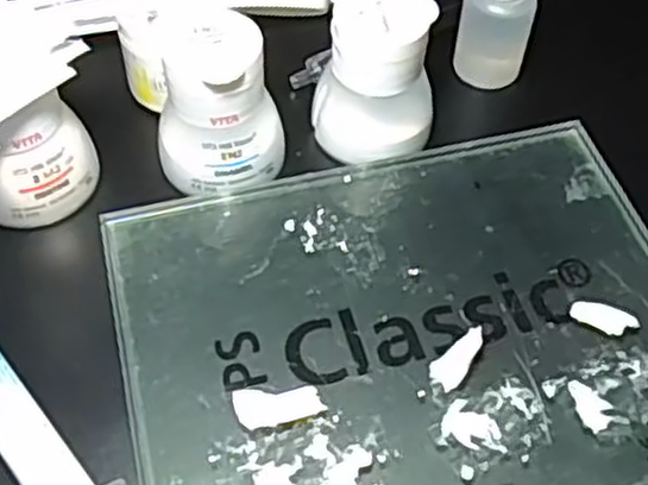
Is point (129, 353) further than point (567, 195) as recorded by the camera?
No

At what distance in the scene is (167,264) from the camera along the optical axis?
0.314 metres

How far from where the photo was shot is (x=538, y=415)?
0.910 feet

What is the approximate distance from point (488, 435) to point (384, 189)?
0.104 m

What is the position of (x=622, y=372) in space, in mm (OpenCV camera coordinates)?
(101, 44, 286)

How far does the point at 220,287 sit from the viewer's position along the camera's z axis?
30.9 cm

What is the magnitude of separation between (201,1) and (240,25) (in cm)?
3.2

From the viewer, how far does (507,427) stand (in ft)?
0.898

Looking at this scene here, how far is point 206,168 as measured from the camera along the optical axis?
324mm

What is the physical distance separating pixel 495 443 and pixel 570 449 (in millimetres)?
24

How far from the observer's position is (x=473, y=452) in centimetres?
26.9

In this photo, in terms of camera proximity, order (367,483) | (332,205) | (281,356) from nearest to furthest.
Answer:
(367,483), (281,356), (332,205)

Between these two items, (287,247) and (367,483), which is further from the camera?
(287,247)

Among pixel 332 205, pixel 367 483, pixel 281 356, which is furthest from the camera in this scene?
pixel 332 205

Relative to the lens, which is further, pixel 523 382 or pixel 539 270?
pixel 539 270

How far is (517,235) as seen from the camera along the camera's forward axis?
0.325 m

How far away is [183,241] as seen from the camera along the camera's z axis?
1.047 ft

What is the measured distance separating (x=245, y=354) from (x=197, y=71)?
10.1cm

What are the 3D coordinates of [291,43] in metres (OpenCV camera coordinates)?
(-0.014, -0.089, 0.373)

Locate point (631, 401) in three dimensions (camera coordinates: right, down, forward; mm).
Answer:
(102, 52, 280)

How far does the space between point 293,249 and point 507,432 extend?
0.101m

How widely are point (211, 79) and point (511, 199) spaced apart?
0.129 m

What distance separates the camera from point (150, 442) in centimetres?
27.3
